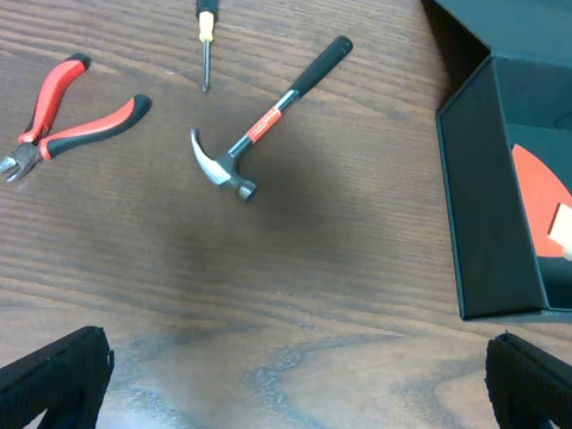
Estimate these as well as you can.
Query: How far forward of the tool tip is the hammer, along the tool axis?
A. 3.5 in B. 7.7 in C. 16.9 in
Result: B
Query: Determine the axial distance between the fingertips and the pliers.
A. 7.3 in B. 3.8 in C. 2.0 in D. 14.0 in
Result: A
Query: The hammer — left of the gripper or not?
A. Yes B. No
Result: A
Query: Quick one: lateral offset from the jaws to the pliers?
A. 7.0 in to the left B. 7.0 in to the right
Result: A
